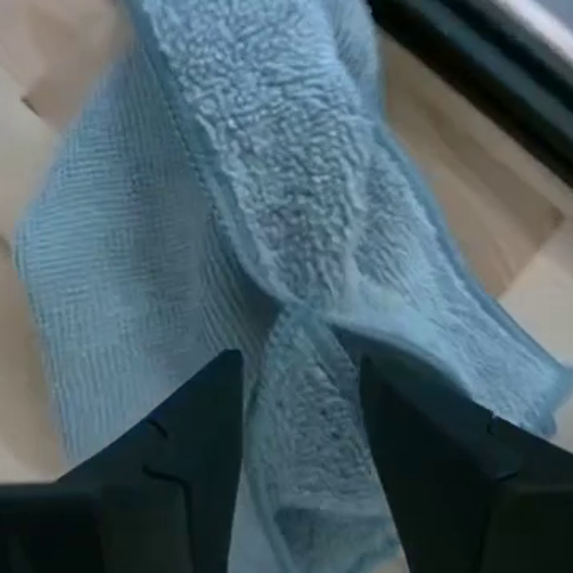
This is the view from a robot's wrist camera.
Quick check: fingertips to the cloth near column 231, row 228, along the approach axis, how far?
0.6 inches
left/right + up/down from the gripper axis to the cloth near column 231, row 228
left: 0.7 inches; up: 1.1 inches
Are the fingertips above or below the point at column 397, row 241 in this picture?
below
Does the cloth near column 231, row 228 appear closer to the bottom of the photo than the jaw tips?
no
